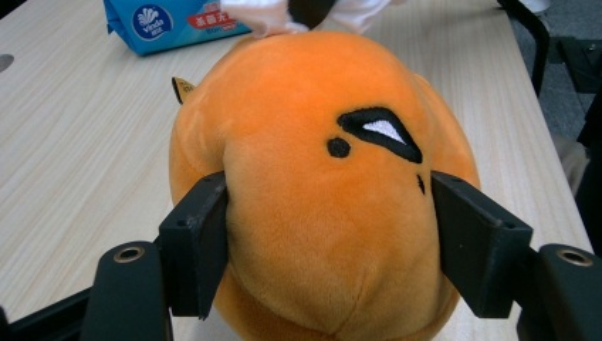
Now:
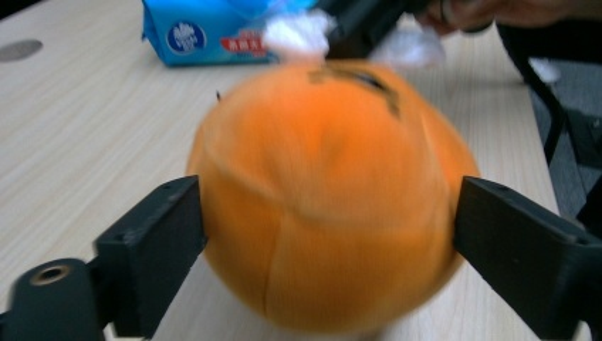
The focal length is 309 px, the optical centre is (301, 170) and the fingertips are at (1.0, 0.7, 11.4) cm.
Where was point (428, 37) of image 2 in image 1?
out of view
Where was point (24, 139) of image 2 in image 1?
[14, 150]
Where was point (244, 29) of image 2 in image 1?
[209, 2]
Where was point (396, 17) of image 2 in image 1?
out of view
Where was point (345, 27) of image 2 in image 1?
out of view
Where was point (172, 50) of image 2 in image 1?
[141, 38]
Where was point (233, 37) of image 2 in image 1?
[199, 13]
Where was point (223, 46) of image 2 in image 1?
[191, 24]
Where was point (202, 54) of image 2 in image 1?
[171, 36]
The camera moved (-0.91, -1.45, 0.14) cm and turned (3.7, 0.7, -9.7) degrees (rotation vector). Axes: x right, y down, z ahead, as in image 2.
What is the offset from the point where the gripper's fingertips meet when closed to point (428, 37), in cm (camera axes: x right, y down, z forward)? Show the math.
Match in image 1: out of view, so can't triangulate
Depth by eye ≈ 14.2 cm
Right of the camera = (x - centre x) × depth / focal length = (428 - 301) × 14.2 / 309 = 5.8 cm
Down from the camera = (y - centre y) × depth / focal length = (37 - 170) × 14.2 / 309 = -6.1 cm
From the fingertips = (right, down, depth) - fingertips = (5.8, -6.1, 14.2) - (1.0, 0.7, 11.4) = (4.8, -6.8, 2.8) cm
Between the fingers? no
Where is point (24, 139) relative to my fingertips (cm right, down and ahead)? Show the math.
Match in image 1: (14, 150)
Lens distortion: small
Corrected for the turn = (14, 150) rotated by (-3.7, -0.7, 9.7) degrees = (15, 121)
Shift in y = 121 - 139 = -18 px
Pixels from centre = 121 - 170 = -49 px
Depth = (focal length × move down - pixels from centre × move ahead) / shift = (309 × (-1.45) - (-49) × 0.14) / (-18) = (-448.05 - (-6.86)) / (-18) = -441.19 / (-18) = 24.5 cm
Right of the camera = (x - centre x) × depth / focal length = (24 - 301) × 24.5 / 309 = -22.0 cm
Down from the camera = (y - centre y) × depth / focal length = (139 - 170) × 24.5 / 309 = -2.5 cm
From the fingertips = (right, down, depth) - fingertips = (-22.0, -2.5, 24.5) - (1.0, 0.7, 11.4) = (-23.0, -3.2, 13.1) cm
Between the fingers? no
